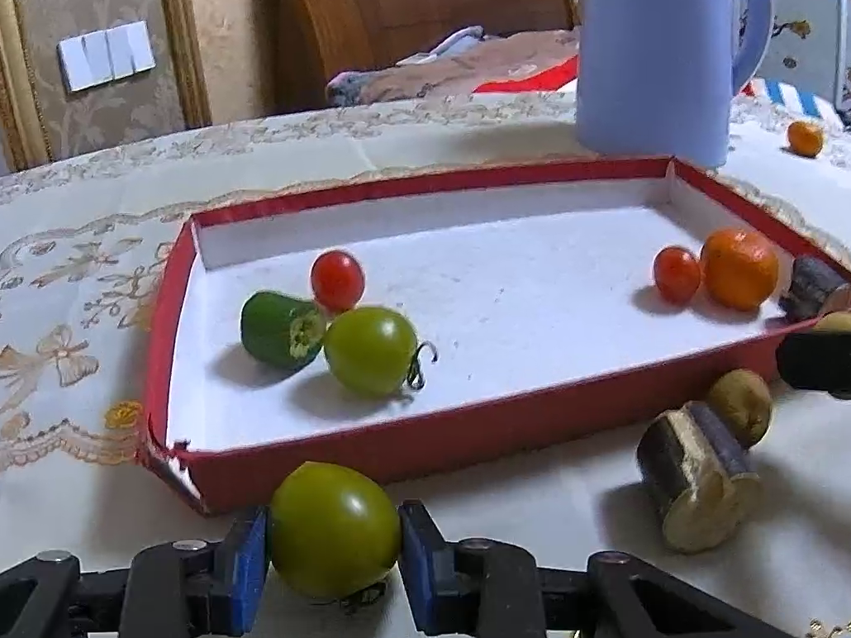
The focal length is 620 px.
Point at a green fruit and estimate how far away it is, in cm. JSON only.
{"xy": [336, 535], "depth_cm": 13.3}
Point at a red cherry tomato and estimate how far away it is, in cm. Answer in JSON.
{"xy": [336, 273], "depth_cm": 28.0}
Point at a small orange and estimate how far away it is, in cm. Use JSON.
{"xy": [740, 266], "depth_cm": 24.9}
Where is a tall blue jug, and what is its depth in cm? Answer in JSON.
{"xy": [662, 73], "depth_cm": 41.1}
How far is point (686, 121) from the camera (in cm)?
42.4
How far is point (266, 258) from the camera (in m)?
0.342
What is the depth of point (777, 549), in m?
0.153
